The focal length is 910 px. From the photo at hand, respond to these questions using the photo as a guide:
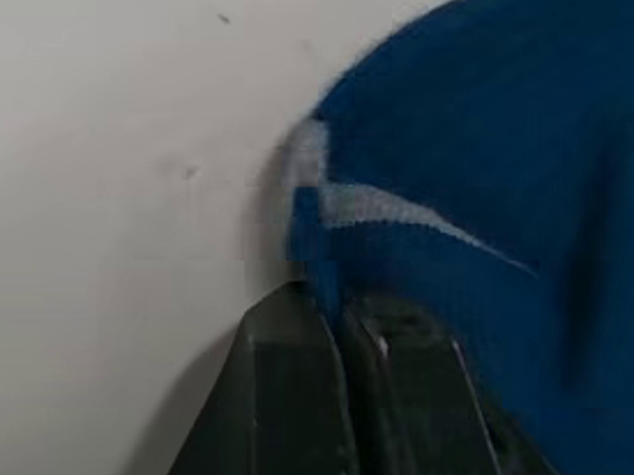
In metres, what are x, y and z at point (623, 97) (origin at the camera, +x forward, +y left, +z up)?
(0.127, -0.041, 0.019)

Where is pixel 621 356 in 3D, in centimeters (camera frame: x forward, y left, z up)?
(10.8, -3.5, -1.4)

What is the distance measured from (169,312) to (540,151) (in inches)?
2.07

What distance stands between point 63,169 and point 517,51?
6.3cm

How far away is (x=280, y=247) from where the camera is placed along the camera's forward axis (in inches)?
4.05

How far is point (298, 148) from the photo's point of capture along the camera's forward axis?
110 mm

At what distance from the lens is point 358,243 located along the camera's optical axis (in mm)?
105

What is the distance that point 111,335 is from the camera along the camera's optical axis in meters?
0.093

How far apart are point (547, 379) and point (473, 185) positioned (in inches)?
0.97

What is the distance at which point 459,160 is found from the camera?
4.48 inches

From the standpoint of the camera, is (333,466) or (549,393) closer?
(333,466)

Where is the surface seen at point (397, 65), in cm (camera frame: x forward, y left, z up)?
(11.8, -1.0, 2.2)

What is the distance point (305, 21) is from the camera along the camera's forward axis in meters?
0.120

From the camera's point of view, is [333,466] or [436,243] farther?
[436,243]

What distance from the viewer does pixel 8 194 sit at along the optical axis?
0.321 feet

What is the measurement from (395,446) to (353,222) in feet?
0.142

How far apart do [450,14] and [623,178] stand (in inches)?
1.24

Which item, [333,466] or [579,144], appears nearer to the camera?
[333,466]

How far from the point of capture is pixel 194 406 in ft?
0.297

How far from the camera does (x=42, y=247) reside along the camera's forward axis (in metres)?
0.096
